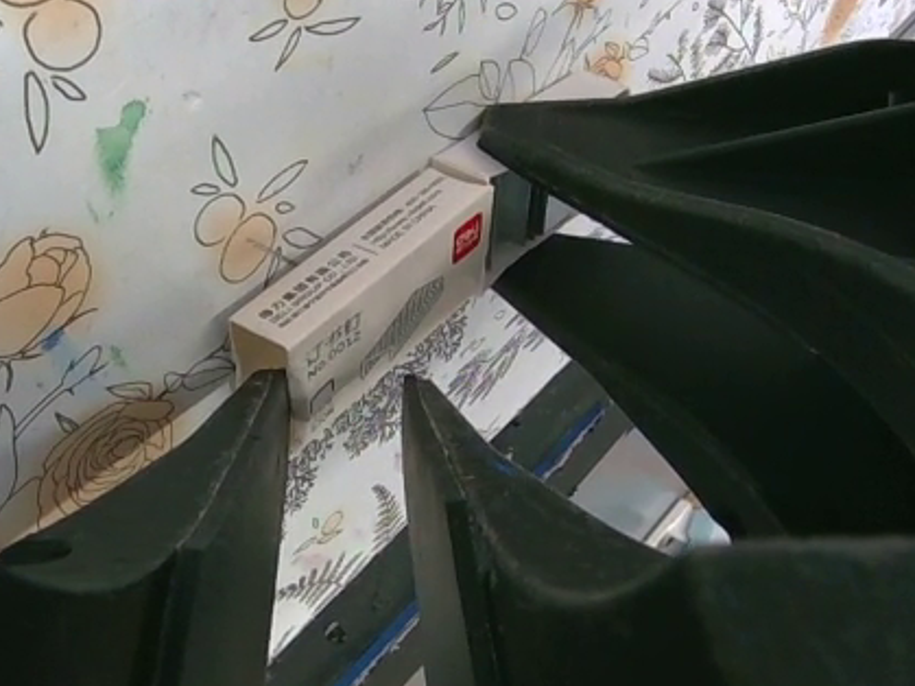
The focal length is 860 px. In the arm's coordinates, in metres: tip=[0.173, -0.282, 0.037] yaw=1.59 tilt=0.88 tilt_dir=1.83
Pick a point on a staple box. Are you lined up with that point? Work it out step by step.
Staple box: at (337, 320)
Going straight down, the gripper lands at: (324, 380)
Gap right in the image: about 0.003 m
Gap up in the image: about 0.013 m
Image right, in the arm's axes = (cos(yaw), sin(yaw)) = (cos(1.59), sin(1.59)) = (-0.019, 1.000)
Image up, in the arm's axes = (-sin(yaw), cos(yaw)) = (-1.000, -0.019)
Move = gap right * image right + gap up * image up = 0.003 * (-0.019, 1.000) + 0.013 * (-1.000, -0.019) = (-0.013, 0.003) m
Goal = tip + move = (0.173, -0.282) + (-0.013, 0.003) = (0.160, -0.279) m
Distance to move = sqrt((-0.013)^2 + 0.003^2) = 0.013 m
Lined up (within 0.02 m)? 0.013 < 0.02, so yes
